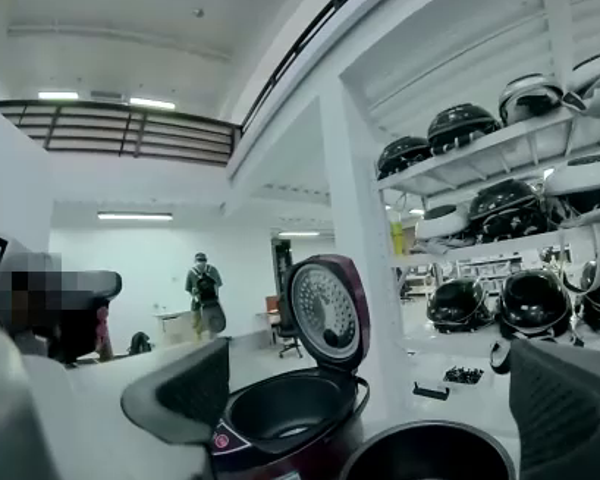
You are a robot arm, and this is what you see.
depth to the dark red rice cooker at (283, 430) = 0.459 m.
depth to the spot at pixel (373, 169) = 1.173 m.
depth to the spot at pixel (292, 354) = 3.760 m.
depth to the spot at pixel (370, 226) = 1.129 m.
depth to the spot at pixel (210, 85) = 4.710 m.
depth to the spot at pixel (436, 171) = 0.942 m.
